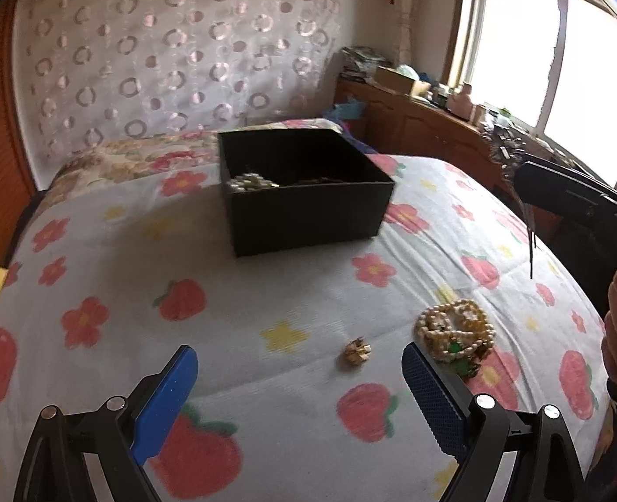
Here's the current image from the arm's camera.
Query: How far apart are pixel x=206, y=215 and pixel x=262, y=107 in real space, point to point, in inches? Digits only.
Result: 76
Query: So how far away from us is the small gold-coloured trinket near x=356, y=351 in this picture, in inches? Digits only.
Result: 6
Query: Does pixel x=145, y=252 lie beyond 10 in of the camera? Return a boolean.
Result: False
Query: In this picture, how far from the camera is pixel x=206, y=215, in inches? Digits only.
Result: 9
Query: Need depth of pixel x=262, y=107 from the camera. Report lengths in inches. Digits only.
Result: 72
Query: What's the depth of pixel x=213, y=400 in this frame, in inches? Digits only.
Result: 5
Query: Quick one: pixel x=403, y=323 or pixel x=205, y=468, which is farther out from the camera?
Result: pixel x=403, y=323
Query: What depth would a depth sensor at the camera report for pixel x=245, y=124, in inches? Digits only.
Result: 74
